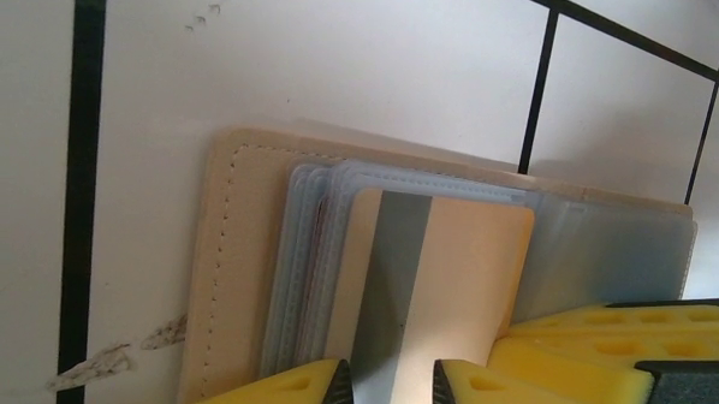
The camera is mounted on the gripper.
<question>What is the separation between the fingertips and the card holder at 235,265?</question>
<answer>3.8 cm</answer>
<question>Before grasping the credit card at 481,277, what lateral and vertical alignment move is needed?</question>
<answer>2.2 cm right, 0.8 cm up</answer>
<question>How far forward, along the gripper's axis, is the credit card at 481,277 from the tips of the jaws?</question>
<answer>2.3 cm</answer>
